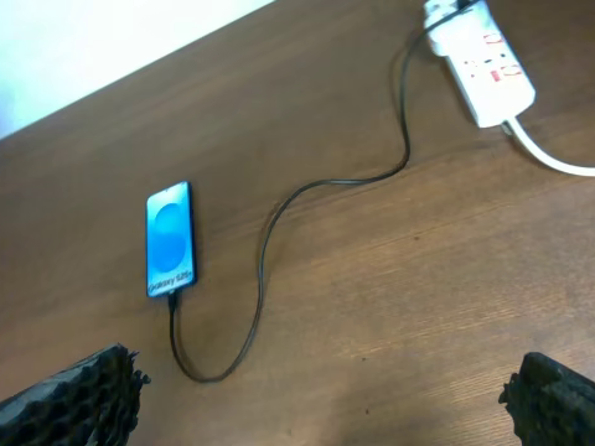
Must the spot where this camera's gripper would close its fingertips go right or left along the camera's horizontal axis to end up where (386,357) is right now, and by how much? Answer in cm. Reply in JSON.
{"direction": "right", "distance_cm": 8.2}

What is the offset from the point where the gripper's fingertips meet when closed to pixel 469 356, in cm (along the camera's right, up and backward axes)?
(15.4, -9.1, -27.1)

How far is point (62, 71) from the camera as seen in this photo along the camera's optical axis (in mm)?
749

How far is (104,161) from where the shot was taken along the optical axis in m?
0.69

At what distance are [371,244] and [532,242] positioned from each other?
0.16 m

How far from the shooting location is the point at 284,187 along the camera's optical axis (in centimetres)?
52.6

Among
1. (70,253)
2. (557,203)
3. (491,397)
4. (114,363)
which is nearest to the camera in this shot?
(114,363)

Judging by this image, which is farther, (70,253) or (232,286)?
(70,253)

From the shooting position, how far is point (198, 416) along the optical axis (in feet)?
1.47

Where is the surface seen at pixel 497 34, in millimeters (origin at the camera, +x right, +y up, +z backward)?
(240, 227, -462)

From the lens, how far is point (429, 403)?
0.36 metres

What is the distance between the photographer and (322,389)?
40.7cm

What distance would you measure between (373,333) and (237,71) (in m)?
0.47

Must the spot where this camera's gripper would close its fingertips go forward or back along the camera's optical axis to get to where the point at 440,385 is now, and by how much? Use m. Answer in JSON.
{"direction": "forward", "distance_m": 0.270}

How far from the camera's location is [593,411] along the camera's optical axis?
65mm

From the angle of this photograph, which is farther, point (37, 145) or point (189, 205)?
point (37, 145)

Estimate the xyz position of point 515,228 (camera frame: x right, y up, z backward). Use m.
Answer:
(0.221, -0.006, -0.392)

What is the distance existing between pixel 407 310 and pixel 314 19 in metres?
0.48

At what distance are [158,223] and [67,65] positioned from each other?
38.8cm

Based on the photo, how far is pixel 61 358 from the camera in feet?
1.84

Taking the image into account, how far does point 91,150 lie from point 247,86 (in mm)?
307

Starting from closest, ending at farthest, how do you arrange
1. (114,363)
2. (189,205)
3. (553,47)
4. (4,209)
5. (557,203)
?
1. (114,363)
2. (557,203)
3. (553,47)
4. (189,205)
5. (4,209)

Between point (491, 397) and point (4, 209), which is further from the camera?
point (4, 209)

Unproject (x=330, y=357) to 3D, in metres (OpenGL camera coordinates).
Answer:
(0.035, -0.140, -0.416)

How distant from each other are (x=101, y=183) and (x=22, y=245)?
0.544 ft

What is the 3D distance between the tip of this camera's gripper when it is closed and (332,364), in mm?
339

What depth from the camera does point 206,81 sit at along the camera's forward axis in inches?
26.69
